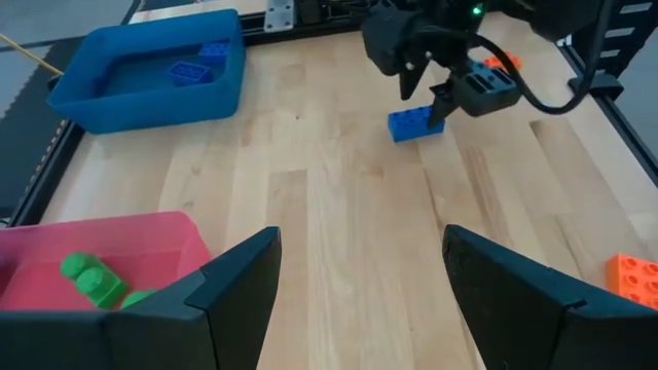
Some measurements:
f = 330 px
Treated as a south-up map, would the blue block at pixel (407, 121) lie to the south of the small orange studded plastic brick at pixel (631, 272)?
yes

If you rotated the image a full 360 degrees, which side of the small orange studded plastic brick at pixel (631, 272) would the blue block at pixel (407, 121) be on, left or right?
left

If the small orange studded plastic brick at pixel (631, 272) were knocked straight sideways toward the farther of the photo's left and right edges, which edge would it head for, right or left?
left

